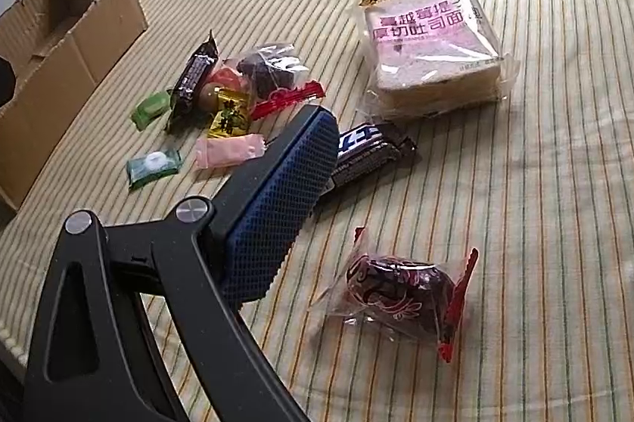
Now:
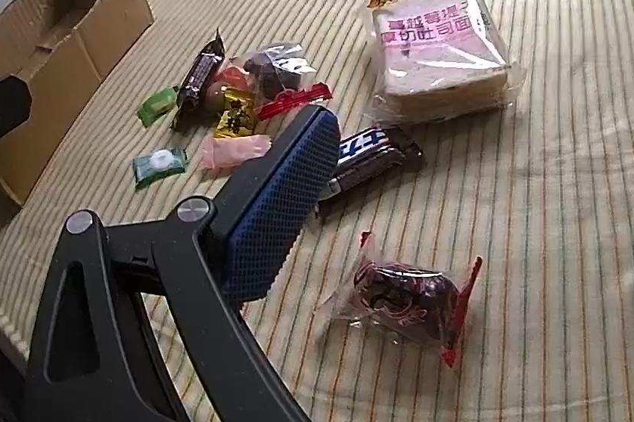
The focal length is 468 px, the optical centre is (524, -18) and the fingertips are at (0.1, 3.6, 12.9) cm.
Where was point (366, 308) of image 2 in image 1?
[360, 303]
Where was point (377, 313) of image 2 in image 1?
[372, 308]
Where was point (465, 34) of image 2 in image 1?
[457, 28]
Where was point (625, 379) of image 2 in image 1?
[629, 371]
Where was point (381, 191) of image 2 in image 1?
[376, 187]
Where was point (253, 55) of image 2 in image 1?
[246, 56]
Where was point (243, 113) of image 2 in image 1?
[236, 113]
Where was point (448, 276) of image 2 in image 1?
[443, 269]
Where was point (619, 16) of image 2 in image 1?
[612, 9]
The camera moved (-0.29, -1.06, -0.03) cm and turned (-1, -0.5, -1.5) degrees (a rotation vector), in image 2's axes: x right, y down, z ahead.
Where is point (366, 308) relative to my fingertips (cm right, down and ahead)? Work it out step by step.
In image 1: (360, 303)
Lens distortion: too large to triangulate
Depth by eye: about 15.9 cm
Right of the camera: about -6.9 cm
Down from the camera: about 14.2 cm
Offset = (right, down, depth) - fingertips = (-6.9, 14.2, 15.9) - (0.1, 3.6, 12.9) = (-7.0, 10.6, 3.0) cm
Between the fingers? no
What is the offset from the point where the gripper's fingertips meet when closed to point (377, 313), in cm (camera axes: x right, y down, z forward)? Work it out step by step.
In image 1: (372, 308)
Lens distortion: too large to triangulate
Depth by eye: about 15.7 cm
Right of the camera: about -6.3 cm
Down from the camera: about 14.2 cm
Offset = (right, down, depth) - fingertips = (-6.3, 14.2, 15.7) - (0.1, 3.6, 12.9) = (-6.4, 10.6, 2.8) cm
Between the fingers? no
